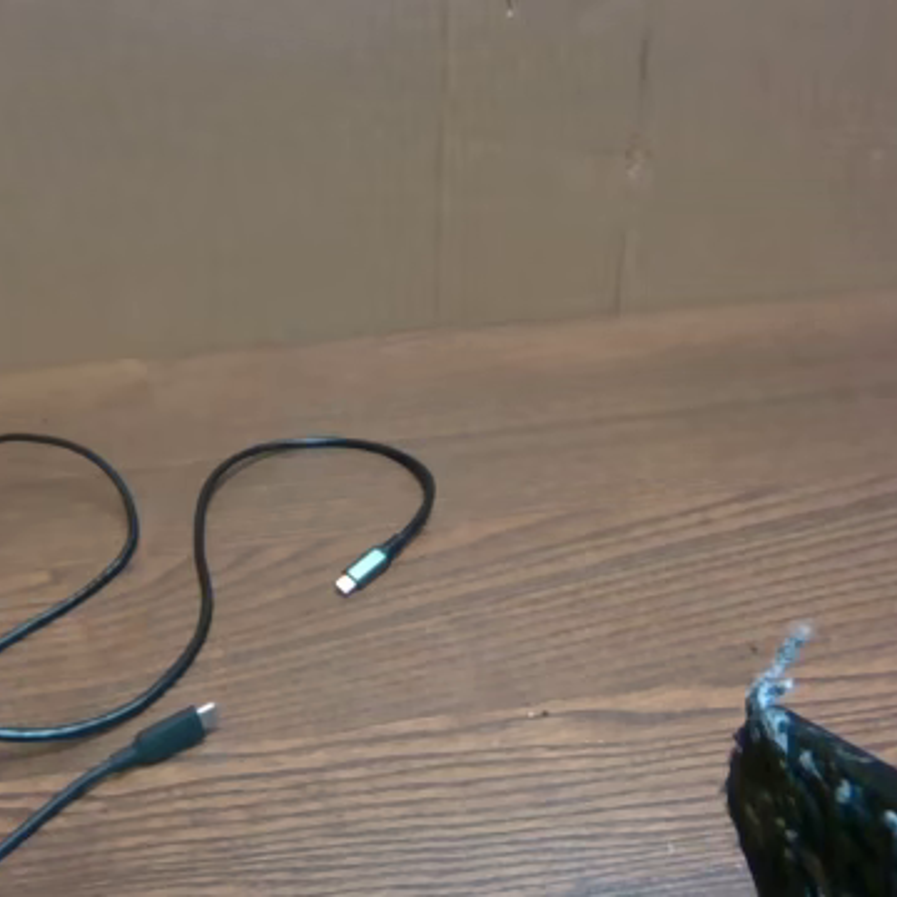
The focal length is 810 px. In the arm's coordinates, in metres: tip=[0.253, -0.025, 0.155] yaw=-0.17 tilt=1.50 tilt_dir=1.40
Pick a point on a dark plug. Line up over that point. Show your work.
Dark plug: at (178, 728)
Spot straight below the gripper: below the image
Error right in the image ~ -0.068 m
Error up in the image ~ 0.137 m
Image right, in the arm's axes = (cos(yaw), sin(yaw)) = (cos(-0.17), sin(-0.17)) = (0.986, -0.169)
Image up, in the arm's axes = (-sin(yaw), cos(yaw)) = (0.169, 0.986)
Move = error right * image right + error up * image up = -0.068 * (0.986, -0.169) + 0.137 * (0.169, 0.986) = (-0.044, 0.147) m
Target = tip + move = (0.253, -0.025) + (-0.044, 0.147) = (0.209, 0.122) m
Distance to move = sqrt((-0.044)**2 + 0.147**2) = 0.153 m
Lined up to begin with (within 0.02 m)? 0.153 >= 0.02, so no
